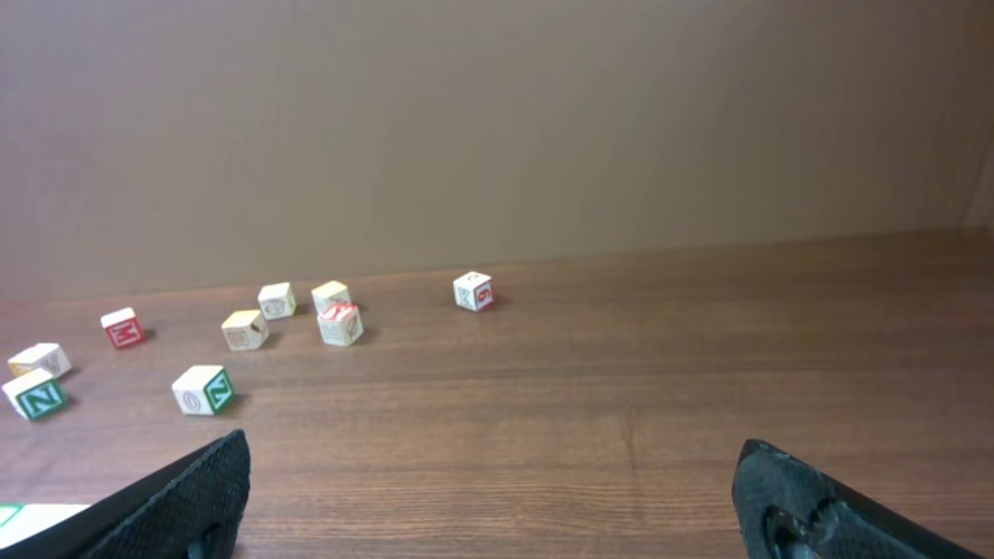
Prompt: By how much should the gripper move forward to bring its tips level with the green-faced cube at (202, 388)? (Unit: centimeters)
Response: Around 25.9 centimeters.

Prompt: So is the green-faced cube at (202, 388) left of the fingers, or right of them?
Response: Left.

